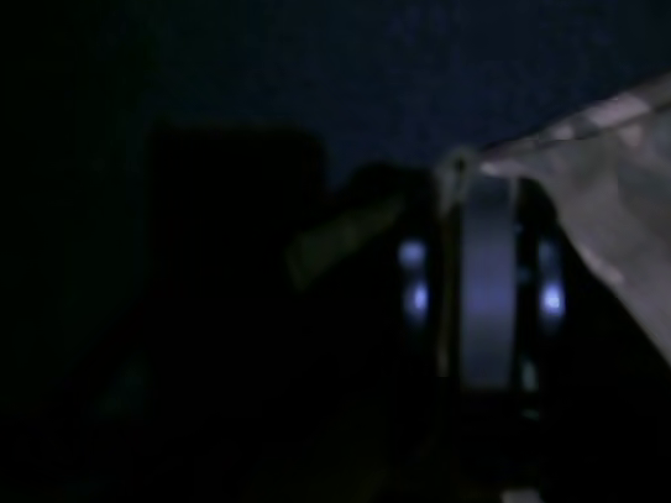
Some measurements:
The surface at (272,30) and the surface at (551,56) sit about 7 centimetres from each other.
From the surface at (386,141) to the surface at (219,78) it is 4 centimetres.
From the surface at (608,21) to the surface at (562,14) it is 1 centimetre.
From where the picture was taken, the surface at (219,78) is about 17 centimetres away.
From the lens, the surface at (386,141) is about 16 centimetres away.
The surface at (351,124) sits 16 centimetres from the camera.
